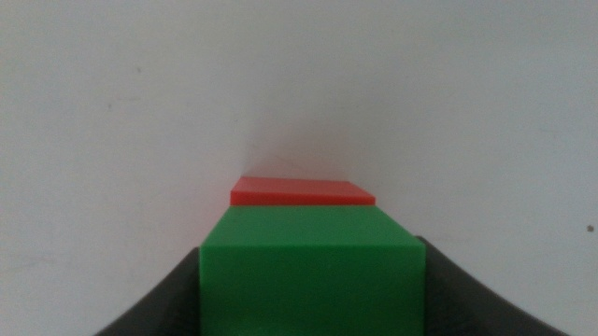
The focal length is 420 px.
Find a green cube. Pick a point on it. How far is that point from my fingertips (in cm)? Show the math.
Where the fingertips would meet: pixel (316, 271), depth ≈ 11.9 cm
Green cube: pixel (312, 270), depth ≈ 10.6 cm
Forward = object depth − fingertip depth = 10.6 − 11.9 = -1.3 cm
Right of the fingertips ≈ -0.1 cm
Down from the fingertips ≈ -0.4 cm
Distance = √(forward² + right² + down²) = √((-1.3)² + (-0.1)² + (-0.4)²) = 1.4 cm
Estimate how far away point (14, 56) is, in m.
0.18
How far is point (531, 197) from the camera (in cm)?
19.6
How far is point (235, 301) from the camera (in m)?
0.10
